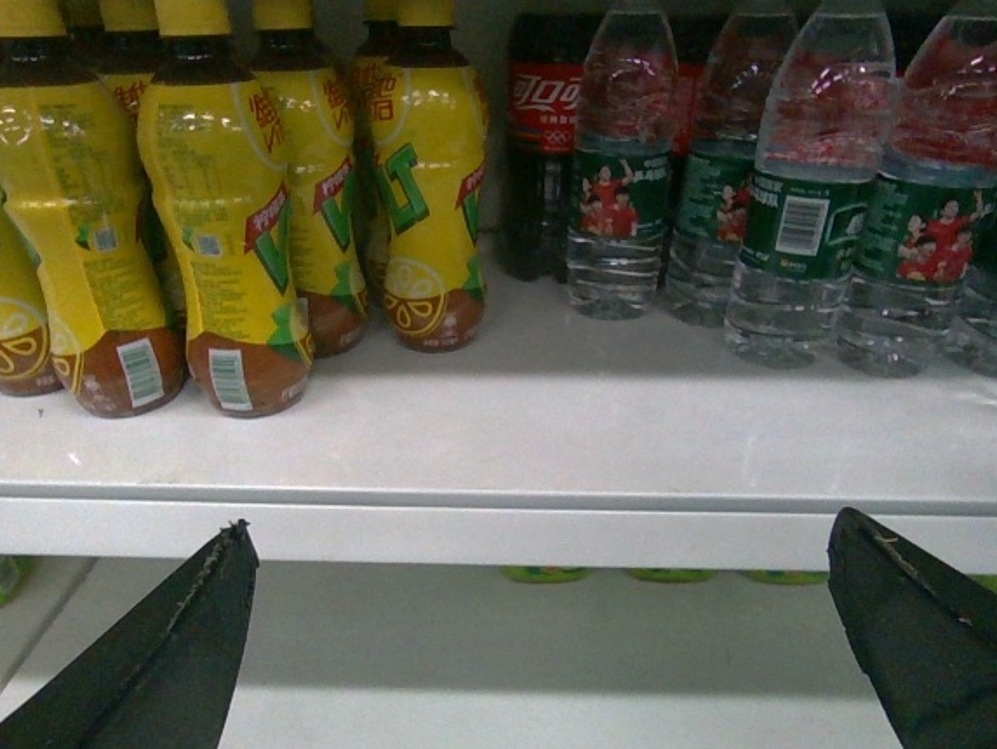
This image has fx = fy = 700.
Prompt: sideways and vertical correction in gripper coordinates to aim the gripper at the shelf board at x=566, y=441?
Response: Right 1.7 in and down 5.5 in.

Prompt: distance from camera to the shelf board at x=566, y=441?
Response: About 14.7 in.

